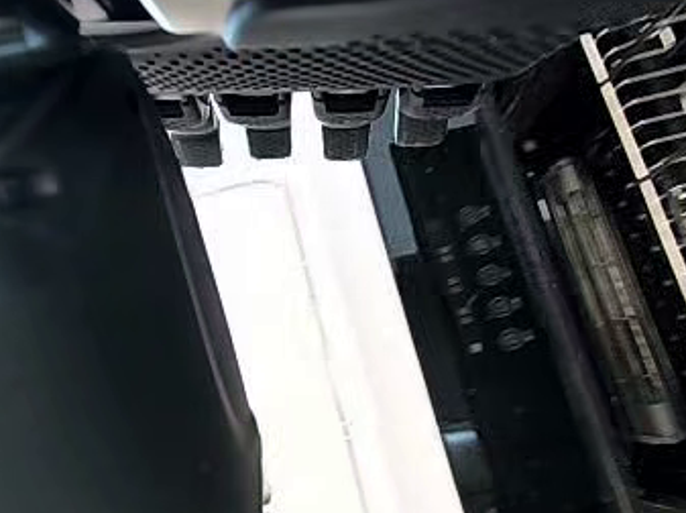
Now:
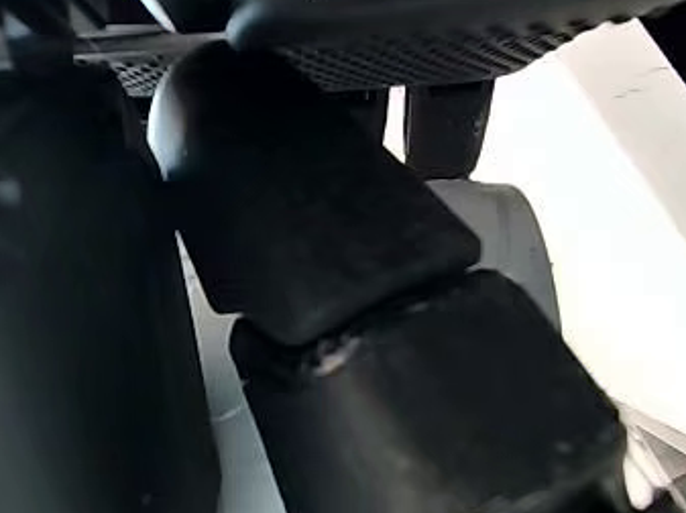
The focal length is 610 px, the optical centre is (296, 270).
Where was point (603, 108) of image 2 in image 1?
[364, 405]
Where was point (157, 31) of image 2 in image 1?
on the gripper
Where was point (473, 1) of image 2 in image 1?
on the gripper
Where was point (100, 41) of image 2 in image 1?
on the gripper
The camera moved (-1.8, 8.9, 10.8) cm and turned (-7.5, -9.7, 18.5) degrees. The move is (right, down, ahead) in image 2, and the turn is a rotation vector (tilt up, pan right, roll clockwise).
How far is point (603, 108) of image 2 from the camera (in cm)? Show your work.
In image 1: (364, 405)
Lens distortion: small
With the camera's turn undone = (364, 405) rotated by (7.5, 9.7, -18.5) degrees = (496, 282)
Shift in y = 282 - 108 = 174 px
Pixels from centre = 282 - 270 = 12 px
Depth = (focal length * move down - pixels from centre * move ahead) / shift = (610 * 8.9 - 12 * 10.8) / 174 = (5429 - 129.6) / 174 = 5299.4 / 174 = 30.5 cm
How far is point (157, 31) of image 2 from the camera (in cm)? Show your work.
In image 1: it moves with the camera, so can't triangulate
Depth: about 7.4 cm
